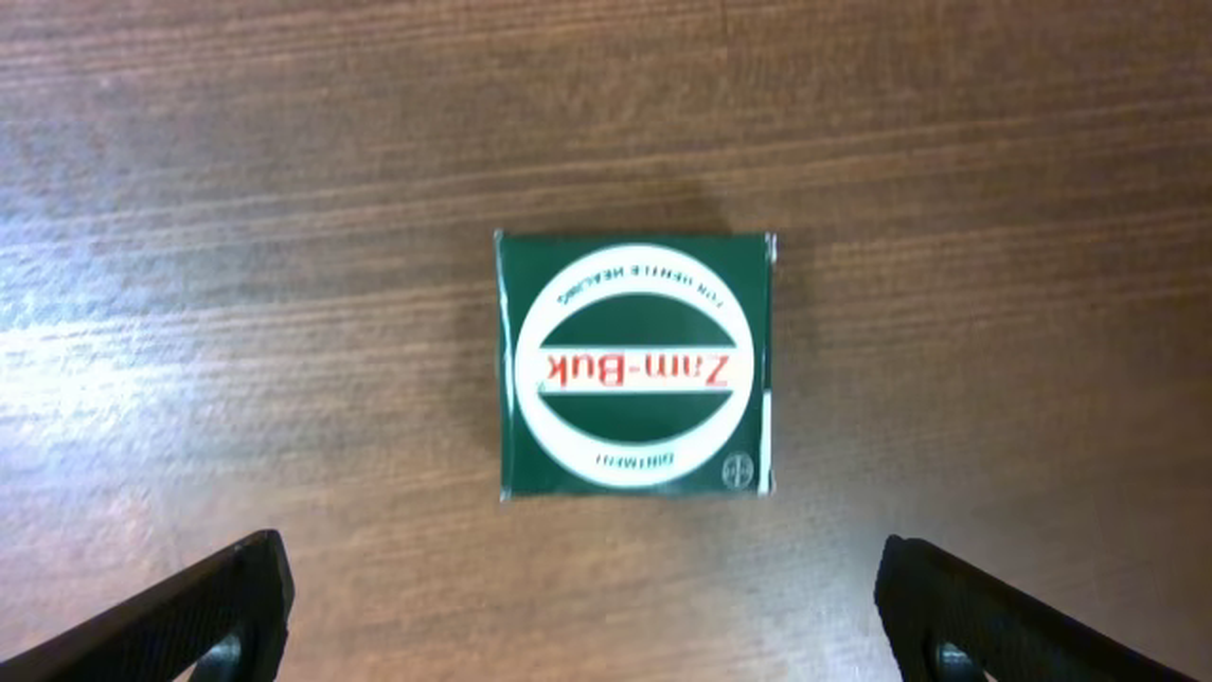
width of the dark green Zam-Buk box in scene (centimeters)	6.4
